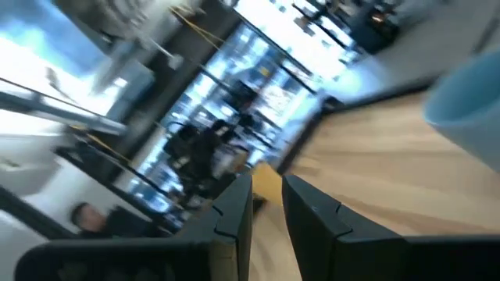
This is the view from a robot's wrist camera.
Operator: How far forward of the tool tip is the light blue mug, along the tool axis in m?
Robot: 0.159 m.
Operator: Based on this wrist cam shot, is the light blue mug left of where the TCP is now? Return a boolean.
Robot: False
